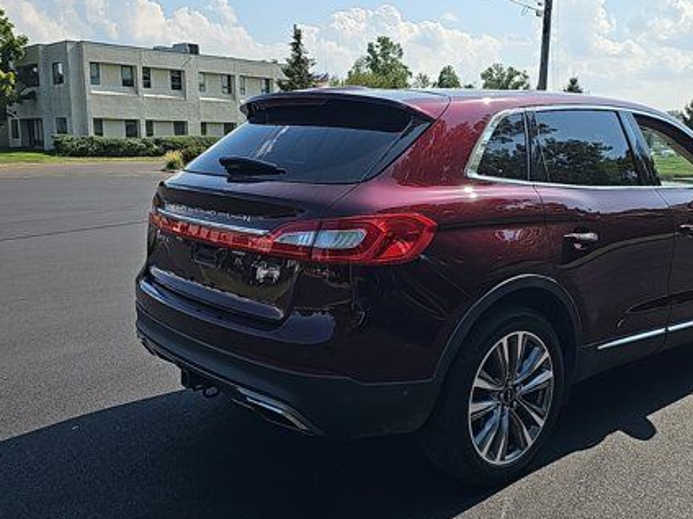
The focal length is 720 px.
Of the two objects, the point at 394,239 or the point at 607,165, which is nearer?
the point at 394,239

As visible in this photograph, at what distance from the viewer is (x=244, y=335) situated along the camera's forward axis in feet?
10.1

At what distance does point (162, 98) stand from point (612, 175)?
53.9 meters

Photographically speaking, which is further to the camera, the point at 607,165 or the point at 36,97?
the point at 36,97

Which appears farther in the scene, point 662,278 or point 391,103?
point 662,278

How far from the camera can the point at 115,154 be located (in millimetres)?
46977

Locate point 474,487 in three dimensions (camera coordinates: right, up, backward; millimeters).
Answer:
(609, -1080, -3365)

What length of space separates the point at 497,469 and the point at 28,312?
16.2 feet

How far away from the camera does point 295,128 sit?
3597 mm

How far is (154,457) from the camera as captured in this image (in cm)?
376

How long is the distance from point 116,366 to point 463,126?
3.15 m

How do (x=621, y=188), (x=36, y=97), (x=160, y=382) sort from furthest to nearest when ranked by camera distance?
(x=36, y=97) → (x=160, y=382) → (x=621, y=188)

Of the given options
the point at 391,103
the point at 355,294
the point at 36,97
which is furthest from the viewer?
the point at 36,97

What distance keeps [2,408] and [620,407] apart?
12.2ft

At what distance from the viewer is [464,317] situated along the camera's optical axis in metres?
3.09

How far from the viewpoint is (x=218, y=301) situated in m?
3.28

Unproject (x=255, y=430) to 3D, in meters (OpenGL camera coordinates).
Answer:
(-0.50, -0.95, -4.07)

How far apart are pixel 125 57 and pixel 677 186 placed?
52.6 m

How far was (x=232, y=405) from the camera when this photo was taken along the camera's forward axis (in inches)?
174

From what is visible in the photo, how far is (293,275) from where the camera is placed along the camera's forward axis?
294 centimetres

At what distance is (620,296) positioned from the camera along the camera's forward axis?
12.7 ft

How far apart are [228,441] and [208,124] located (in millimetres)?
56503

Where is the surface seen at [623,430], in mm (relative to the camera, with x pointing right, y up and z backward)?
(1580, -975, -3975)
